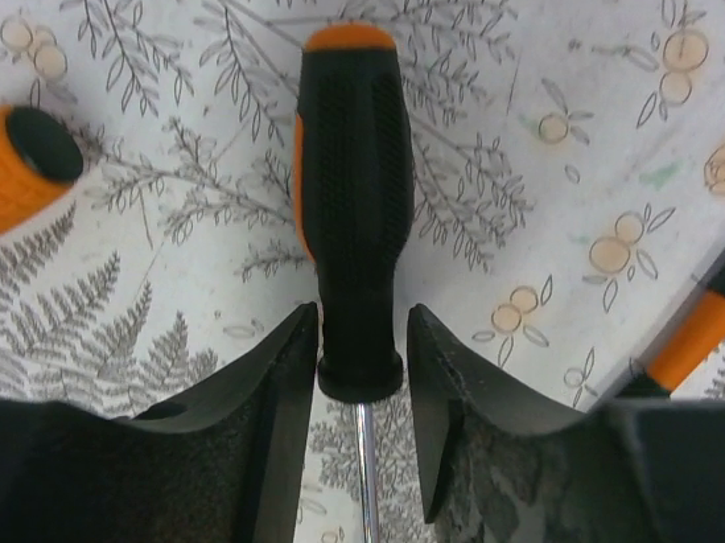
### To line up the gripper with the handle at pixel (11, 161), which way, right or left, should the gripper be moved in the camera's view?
left

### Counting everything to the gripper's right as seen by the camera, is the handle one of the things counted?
no

